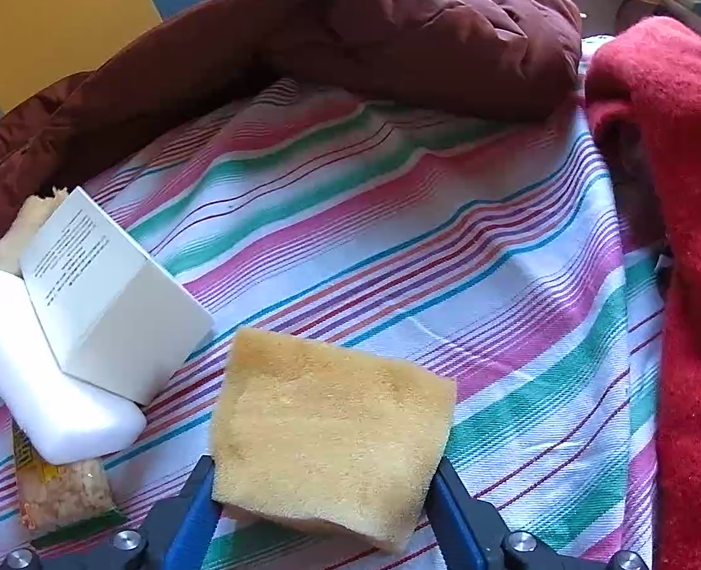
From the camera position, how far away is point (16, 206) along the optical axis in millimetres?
232

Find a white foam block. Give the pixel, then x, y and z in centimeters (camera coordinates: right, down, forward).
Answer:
(32, 360), at (-10.4, 1.9, 9.5)

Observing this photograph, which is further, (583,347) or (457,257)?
(457,257)

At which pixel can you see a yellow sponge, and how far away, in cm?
(332, 430), 10.4 cm

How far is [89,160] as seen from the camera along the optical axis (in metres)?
0.255

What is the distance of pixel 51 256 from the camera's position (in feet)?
0.447

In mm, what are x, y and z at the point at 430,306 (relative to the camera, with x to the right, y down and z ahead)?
(32, 8, 153)

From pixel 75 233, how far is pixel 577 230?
0.220m

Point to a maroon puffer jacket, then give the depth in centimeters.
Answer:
(325, 42), 20.5 centimeters

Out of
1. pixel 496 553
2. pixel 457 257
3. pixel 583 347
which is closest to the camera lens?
pixel 496 553

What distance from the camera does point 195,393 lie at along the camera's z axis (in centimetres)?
14.7

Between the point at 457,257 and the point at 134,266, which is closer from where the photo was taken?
the point at 134,266

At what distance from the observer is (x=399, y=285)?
0.526 ft

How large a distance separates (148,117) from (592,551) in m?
0.354

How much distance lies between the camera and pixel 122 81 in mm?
211

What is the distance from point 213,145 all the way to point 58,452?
194mm

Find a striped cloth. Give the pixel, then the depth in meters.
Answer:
(452,219), 0.174 meters

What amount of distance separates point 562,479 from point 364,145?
0.620ft

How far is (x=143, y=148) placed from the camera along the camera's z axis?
10.47 inches

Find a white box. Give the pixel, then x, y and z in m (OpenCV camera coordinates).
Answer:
(103, 296), at (-0.084, 0.001, 0.115)

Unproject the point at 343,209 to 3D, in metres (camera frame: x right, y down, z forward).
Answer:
(-0.003, -0.037, 0.189)

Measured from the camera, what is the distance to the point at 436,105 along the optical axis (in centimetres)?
20.9
